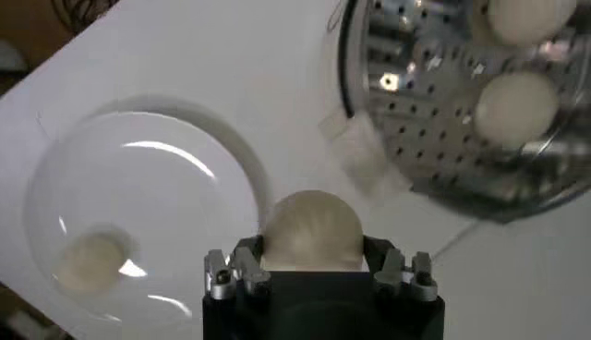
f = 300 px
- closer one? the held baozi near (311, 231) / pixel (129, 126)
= held baozi near (311, 231)
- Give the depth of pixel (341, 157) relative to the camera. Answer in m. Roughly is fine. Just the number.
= 0.48
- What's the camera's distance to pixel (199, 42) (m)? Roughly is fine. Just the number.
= 0.41
